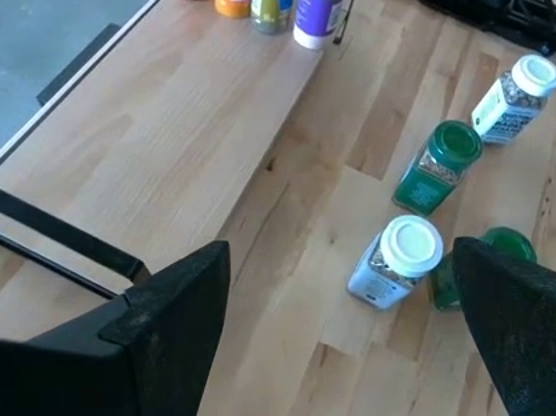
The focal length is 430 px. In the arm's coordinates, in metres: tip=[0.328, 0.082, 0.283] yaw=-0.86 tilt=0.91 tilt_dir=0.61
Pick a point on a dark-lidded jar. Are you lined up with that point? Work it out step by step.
Dark-lidded jar: at (450, 152)
Going straight down, the gripper lands at: (267, 390)
Gap right in the picture: about 0.142 m
Gap up in the picture: about 0.173 m
Picture right, in the arm's axes = (cos(yaw), sin(yaw)) = (cos(-0.86), sin(-0.86)) = (0.652, -0.758)
Picture up, in the arm's axes = (-sin(yaw), cos(yaw)) = (0.758, 0.652)
Move = gap right * picture right + gap up * picture up = 0.142 * (0.652, -0.758) + 0.173 * (0.758, 0.652) = (0.224, 0.005) m
New position = tip + move = (0.328, 0.082) + (0.224, 0.005) = (0.552, 0.087) m
Length of the move = sqrt(0.224^2 + 0.005^2) = 0.224 m
Lined up (within 0.02 m)? 0.224 >= 0.02, so no
